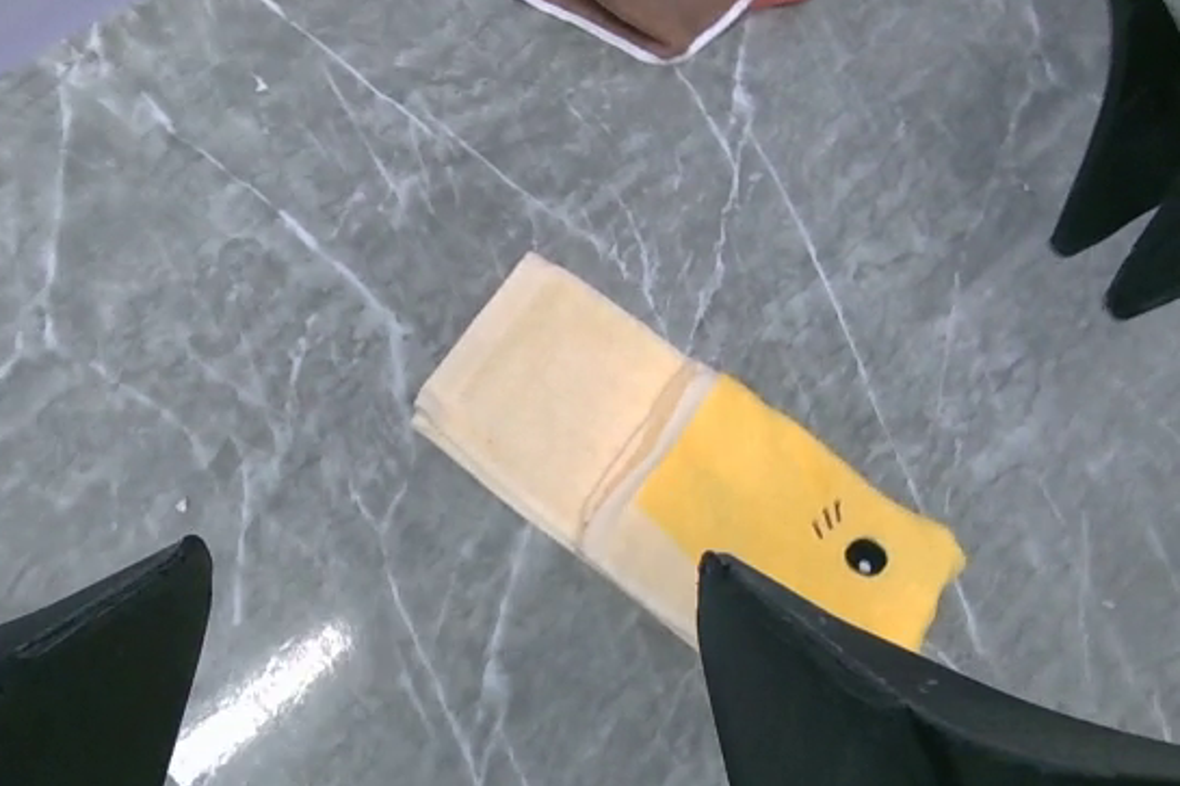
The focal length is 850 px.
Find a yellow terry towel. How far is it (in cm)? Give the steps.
Position in the image: (639, 455)
Edge pixels: (621, 586), (755, 397)
Size in the image = sqrt((755 - 621)**2 + (586 - 397)**2) = 232 px
True size ~ 12.1 cm
Depth = focal length * true size / size in the image = 850 * 12.1 / 232 = 44.3 cm
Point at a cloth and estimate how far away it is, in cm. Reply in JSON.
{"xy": [657, 1], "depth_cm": 51.9}
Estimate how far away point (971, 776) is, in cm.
6.7
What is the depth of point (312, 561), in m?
0.430
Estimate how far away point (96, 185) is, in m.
0.470
